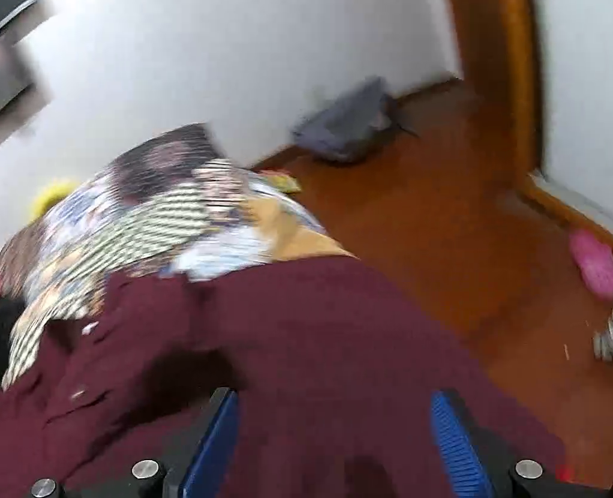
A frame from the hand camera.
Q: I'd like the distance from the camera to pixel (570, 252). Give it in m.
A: about 0.839 m
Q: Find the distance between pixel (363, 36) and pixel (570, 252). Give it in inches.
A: about 53.2 in
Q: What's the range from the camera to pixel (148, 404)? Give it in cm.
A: about 20.3 cm
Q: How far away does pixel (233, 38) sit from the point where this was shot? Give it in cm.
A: about 136.8 cm
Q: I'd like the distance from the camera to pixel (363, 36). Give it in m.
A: about 1.581 m
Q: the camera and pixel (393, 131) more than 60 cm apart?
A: yes
